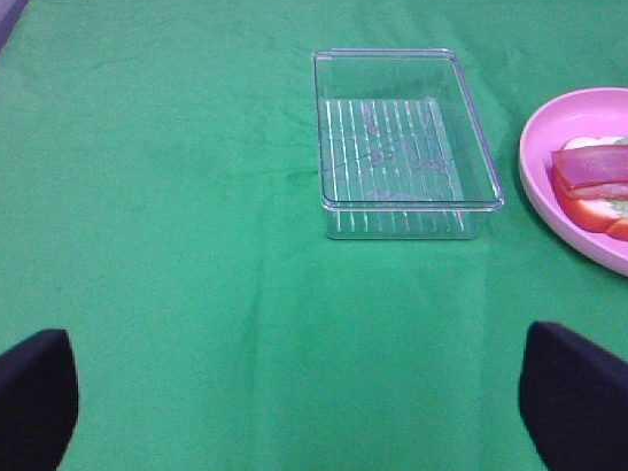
Point (541, 424) or point (454, 346): which one is nearer the camera? Answer in JSON. -> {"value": "point (541, 424)"}
Point (454, 209) or point (114, 152): which one is nearer the camera? Answer in JSON. -> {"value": "point (454, 209)"}
Point (317, 275) or point (98, 132): which one is nearer the camera? Answer in JSON. -> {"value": "point (317, 275)"}
